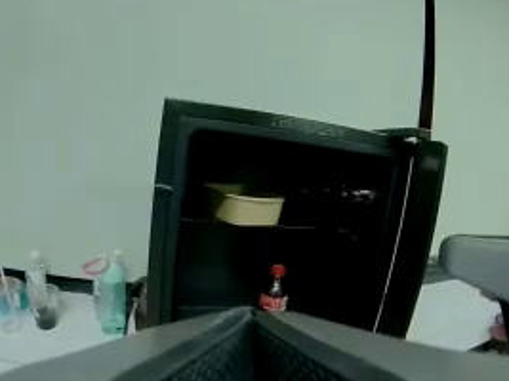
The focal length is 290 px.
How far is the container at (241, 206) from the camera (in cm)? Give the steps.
Actual size ~ 11.4 cm
Edge pixels: (213, 203), (281, 208)
Apparent size = sqrt((281 - 213)**2 + (208 - 203)**2) = 68 px
Depth = focal length * actual size / apparent size = 290 * 11.4 / 68 = 48.6 cm
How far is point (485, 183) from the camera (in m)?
1.22
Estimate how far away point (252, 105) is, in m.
0.93
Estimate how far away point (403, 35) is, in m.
1.04
